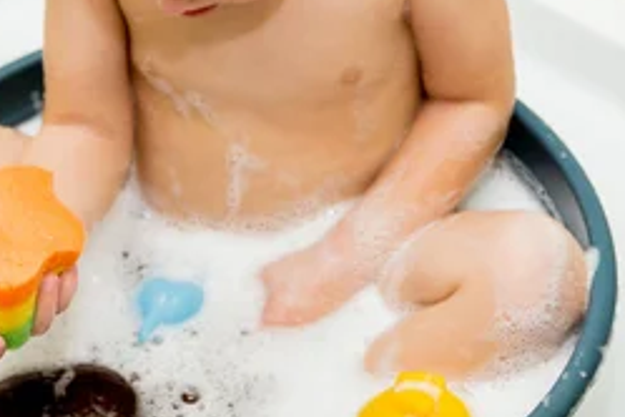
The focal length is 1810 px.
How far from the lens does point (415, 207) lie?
1.17 metres

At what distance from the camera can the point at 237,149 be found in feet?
3.89

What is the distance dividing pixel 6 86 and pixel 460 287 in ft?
1.21

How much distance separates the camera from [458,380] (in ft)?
3.70

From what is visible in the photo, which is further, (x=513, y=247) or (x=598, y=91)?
(x=598, y=91)

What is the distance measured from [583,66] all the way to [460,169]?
0.33m

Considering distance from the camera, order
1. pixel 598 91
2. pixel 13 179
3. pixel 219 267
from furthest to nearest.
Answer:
pixel 598 91, pixel 219 267, pixel 13 179

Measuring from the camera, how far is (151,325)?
1.20 metres

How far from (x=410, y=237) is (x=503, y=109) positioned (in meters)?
0.10

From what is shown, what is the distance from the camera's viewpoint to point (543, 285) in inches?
43.2

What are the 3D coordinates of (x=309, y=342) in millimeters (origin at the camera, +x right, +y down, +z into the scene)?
(-2, 87, 1183)

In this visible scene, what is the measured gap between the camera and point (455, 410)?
1.09 meters

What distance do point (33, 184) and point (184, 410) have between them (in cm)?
20

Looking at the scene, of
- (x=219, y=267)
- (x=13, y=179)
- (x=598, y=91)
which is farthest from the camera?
(x=598, y=91)

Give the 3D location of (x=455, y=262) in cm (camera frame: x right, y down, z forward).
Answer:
(9, 3, 113)

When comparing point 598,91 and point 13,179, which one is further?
point 598,91

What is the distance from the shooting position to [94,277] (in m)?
1.22

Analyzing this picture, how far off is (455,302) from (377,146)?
126 mm

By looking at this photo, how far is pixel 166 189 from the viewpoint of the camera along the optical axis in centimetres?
123

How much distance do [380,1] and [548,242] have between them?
7.0 inches

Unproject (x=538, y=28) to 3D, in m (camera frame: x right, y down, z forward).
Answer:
(0.18, -0.15, 1.48)

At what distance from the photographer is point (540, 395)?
1.13m
